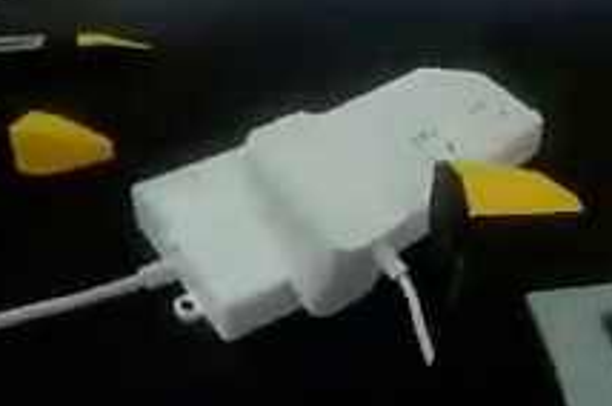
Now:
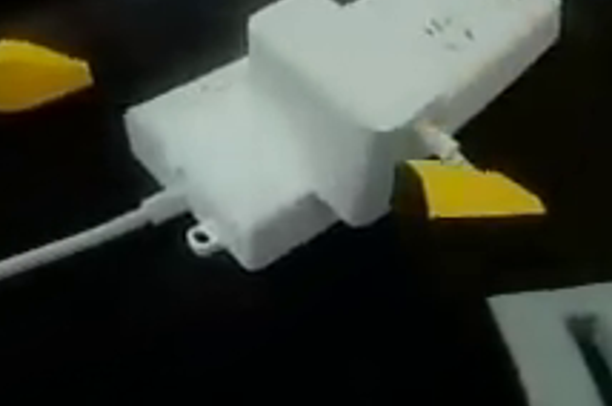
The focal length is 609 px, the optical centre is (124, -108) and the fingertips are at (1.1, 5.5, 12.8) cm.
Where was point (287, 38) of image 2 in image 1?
[273, 155]
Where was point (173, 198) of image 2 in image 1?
[166, 269]
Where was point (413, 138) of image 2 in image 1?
[369, 258]
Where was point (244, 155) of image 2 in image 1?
[231, 241]
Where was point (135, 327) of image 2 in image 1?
[123, 376]
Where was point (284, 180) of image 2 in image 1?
[263, 266]
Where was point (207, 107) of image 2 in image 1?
[204, 193]
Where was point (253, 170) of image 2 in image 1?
[237, 254]
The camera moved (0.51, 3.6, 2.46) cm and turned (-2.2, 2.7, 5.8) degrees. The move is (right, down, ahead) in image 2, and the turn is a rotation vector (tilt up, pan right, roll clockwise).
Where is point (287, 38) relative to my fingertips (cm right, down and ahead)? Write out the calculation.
In image 1: (273, 155)
Lens distortion: too large to triangulate
Estimated depth ~ 17.6 cm
Right of the camera ~ 4.9 cm
Down from the camera ~ 4.4 cm
Offset = (right, down, depth) - fingertips = (4.9, 4.4, 17.6) - (1.1, 5.5, 12.8) = (3.8, -1.1, 4.8) cm
Between the fingers? no
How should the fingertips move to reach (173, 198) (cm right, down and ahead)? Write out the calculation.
In image 1: (166, 269)
Lens distortion: too large to triangulate
Estimated depth ~ 21.1 cm
Right of the camera ~ 1.9 cm
Down from the camera ~ 11.7 cm
Offset = (right, down, depth) - fingertips = (1.9, 11.7, 21.1) - (1.1, 5.5, 12.8) = (0.8, 6.2, 8.3) cm
Between the fingers? no
